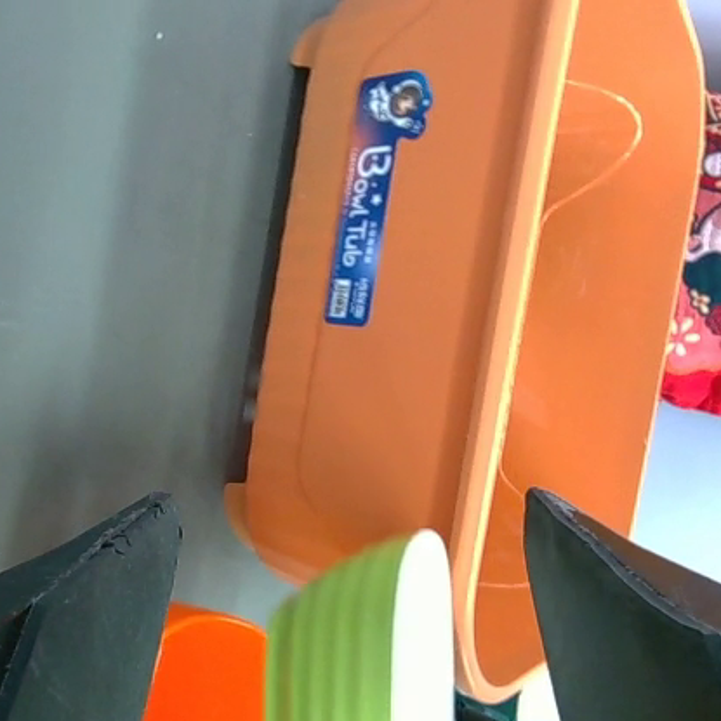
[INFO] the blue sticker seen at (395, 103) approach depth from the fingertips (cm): 23
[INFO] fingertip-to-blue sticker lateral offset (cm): right by 2
